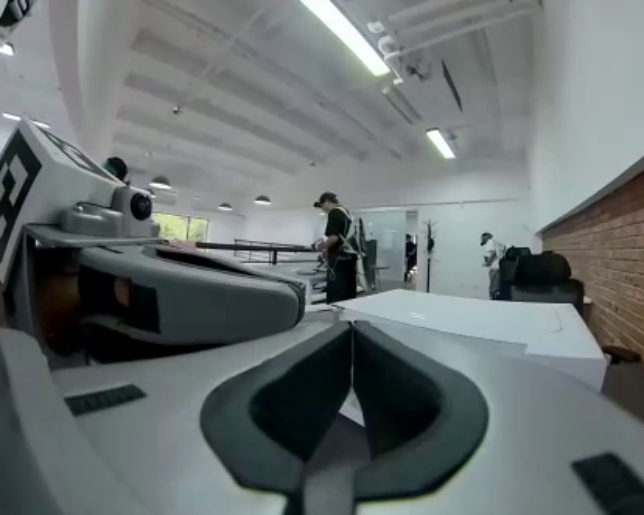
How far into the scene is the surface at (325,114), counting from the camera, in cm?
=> 380.0 centimetres.
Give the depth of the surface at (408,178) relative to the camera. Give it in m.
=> Close to 4.981 metres.
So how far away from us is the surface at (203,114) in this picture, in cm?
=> The camera is 356.6 centimetres from the surface at (203,114).
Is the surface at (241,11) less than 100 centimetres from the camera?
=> no
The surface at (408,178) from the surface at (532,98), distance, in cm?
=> Roughly 328.4 centimetres in a straight line.
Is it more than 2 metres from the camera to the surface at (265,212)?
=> yes
